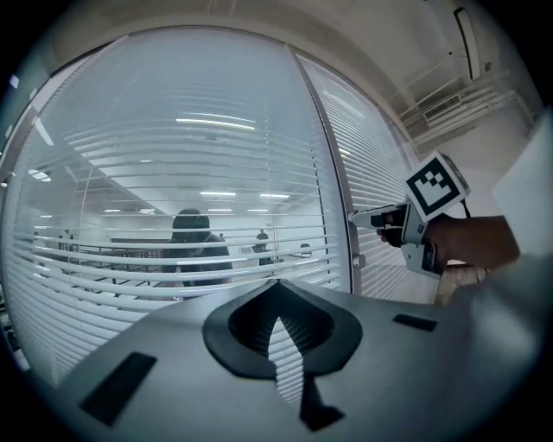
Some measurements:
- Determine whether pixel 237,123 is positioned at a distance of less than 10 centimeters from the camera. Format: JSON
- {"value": false}
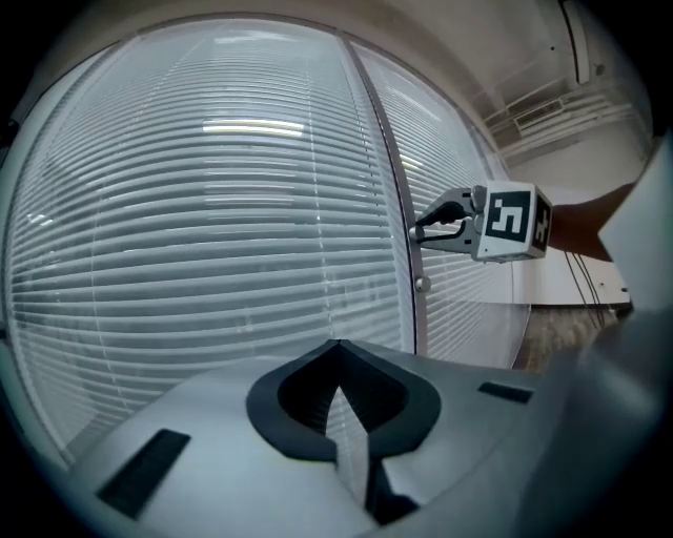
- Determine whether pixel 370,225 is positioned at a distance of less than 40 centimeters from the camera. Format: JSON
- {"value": true}
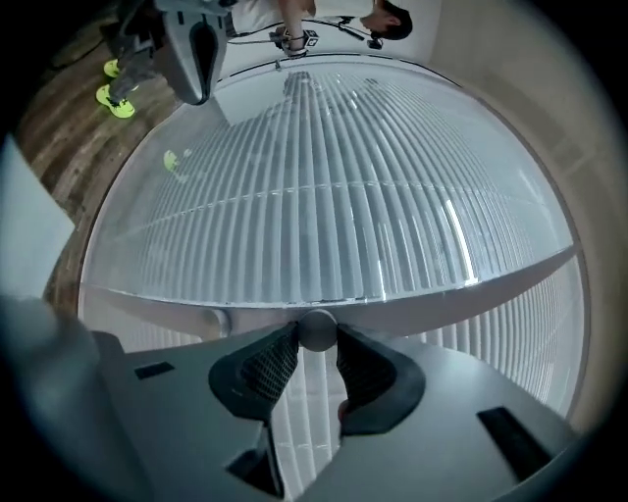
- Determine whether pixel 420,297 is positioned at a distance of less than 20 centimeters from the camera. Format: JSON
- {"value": true}
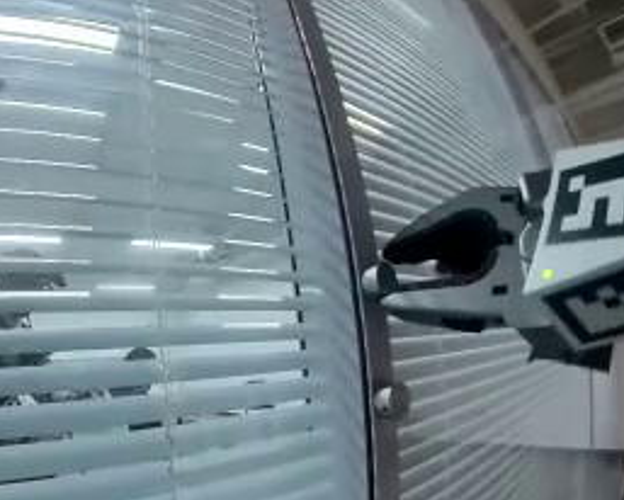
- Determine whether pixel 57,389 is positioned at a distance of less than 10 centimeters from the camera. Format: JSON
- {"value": false}
